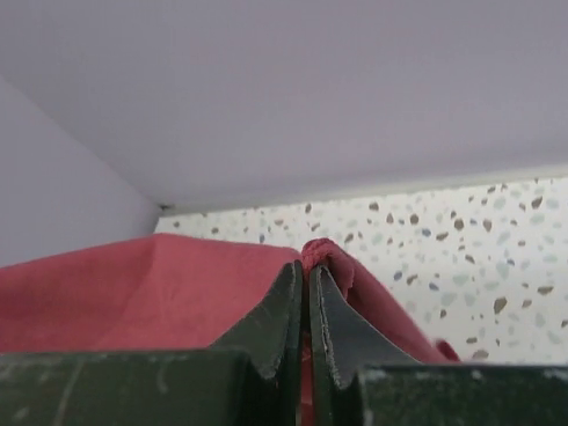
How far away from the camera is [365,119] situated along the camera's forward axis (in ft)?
2.217

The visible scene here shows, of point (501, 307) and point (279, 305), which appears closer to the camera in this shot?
point (279, 305)

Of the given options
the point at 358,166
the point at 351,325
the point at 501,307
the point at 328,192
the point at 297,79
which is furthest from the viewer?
the point at 328,192

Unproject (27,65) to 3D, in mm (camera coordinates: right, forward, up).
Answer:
(-413, 757, 238)

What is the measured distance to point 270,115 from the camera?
2.357ft

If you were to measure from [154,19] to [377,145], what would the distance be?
367 mm

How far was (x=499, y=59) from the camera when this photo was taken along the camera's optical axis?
535 mm

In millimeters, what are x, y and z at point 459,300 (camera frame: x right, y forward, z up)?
(240, 607, -120)

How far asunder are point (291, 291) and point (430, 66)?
529mm

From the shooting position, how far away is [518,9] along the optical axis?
478mm

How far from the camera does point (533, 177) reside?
2.136ft

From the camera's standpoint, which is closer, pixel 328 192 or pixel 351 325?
pixel 351 325

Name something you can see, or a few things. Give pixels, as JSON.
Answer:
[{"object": "red cloth", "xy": [140, 295]}]

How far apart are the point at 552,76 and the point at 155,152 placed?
672 mm

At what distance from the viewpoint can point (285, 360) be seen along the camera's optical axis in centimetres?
7.4

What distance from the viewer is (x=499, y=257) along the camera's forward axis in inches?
24.09

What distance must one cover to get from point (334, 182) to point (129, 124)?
1.247 feet

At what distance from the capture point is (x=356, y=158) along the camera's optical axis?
75.7cm
